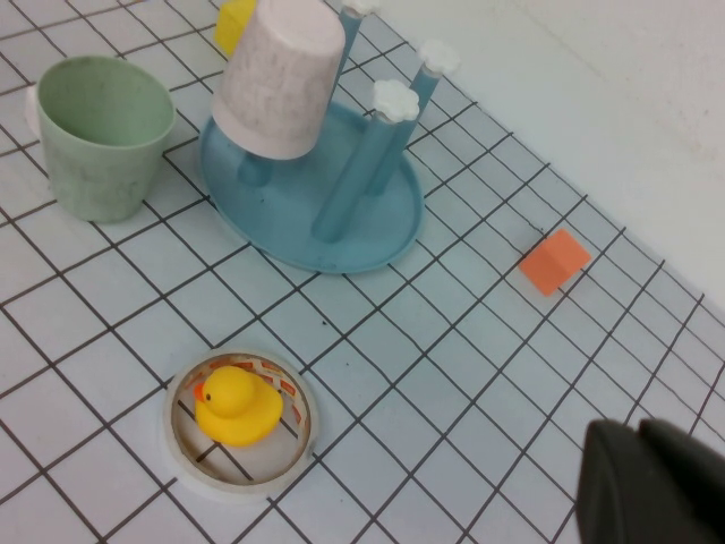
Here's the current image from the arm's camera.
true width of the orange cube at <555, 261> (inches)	2.0
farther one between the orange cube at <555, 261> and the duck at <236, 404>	orange cube
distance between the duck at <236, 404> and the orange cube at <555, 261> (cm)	29.9
